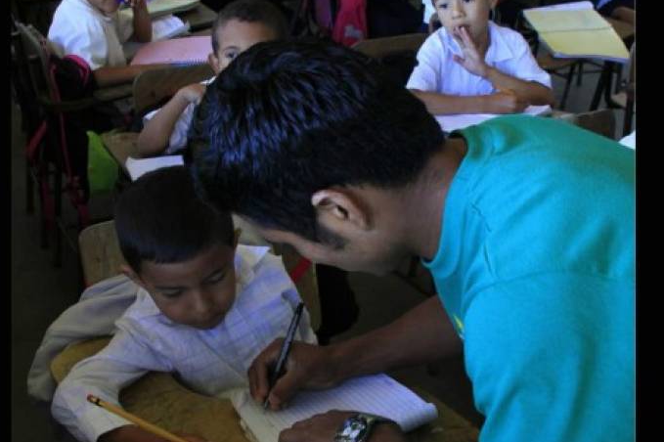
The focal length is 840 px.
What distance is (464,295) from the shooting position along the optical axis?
909mm

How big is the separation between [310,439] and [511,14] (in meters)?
4.36

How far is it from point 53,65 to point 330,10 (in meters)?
2.54

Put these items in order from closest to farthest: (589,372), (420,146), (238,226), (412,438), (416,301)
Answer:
(589,372), (420,146), (412,438), (238,226), (416,301)

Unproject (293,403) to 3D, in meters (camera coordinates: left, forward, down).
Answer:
(0.06, 1.25, 0.27)

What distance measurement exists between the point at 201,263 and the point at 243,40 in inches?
44.1

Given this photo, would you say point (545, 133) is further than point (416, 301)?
No

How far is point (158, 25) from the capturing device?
3562mm

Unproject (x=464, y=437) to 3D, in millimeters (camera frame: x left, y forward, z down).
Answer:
(-182, 1166, 299)

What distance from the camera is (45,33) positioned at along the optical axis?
12.8 feet

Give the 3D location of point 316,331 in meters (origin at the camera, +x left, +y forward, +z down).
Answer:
(0.04, 1.90, 0.25)

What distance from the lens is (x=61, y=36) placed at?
3003 mm

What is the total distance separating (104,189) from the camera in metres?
2.57

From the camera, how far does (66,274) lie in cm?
308

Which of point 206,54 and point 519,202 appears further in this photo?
point 206,54

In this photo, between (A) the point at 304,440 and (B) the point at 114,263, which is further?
(B) the point at 114,263

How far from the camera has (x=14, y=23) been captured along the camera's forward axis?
291cm

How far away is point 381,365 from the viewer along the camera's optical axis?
1307 mm

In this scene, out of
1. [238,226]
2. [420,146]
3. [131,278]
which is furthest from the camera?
[238,226]

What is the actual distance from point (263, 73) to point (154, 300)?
61cm

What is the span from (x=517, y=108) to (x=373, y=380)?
1.44 metres

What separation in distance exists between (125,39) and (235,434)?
2.45 m

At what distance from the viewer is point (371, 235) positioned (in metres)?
0.94
